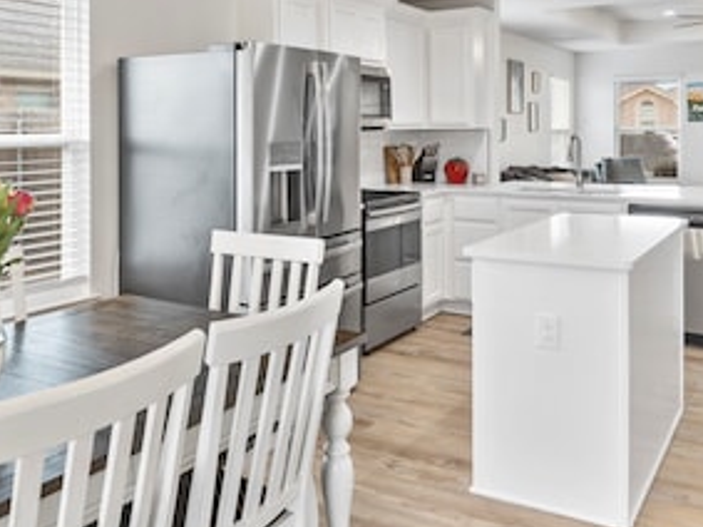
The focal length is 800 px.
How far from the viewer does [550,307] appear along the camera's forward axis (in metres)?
2.86

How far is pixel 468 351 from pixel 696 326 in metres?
1.43

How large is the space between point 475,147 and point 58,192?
12.1ft

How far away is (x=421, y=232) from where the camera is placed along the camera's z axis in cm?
555

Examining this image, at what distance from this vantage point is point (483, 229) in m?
5.81

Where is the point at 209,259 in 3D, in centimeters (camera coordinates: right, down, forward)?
(-67, -2, 378)

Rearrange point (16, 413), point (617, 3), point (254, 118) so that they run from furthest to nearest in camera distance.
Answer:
point (617, 3) → point (254, 118) → point (16, 413)

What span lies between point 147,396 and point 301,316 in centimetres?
46

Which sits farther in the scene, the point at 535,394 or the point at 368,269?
the point at 368,269

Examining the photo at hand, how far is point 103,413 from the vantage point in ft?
4.06

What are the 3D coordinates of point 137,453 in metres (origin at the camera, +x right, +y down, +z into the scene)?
(-0.42, 0.37, 1.60)

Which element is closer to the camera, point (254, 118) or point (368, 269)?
point (254, 118)

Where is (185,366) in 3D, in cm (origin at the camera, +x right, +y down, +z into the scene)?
(-29, 17, 140)

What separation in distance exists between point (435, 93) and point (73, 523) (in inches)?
215

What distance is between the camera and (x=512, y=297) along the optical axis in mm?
2941

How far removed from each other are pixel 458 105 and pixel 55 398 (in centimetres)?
543

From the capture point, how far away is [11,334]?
2291 mm

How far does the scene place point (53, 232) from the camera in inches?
150

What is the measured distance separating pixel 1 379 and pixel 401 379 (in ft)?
9.33

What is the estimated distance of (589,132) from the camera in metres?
11.1

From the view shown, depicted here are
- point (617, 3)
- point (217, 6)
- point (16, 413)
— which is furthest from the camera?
point (617, 3)

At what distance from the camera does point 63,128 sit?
12.5 ft

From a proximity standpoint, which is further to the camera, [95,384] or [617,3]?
[617,3]
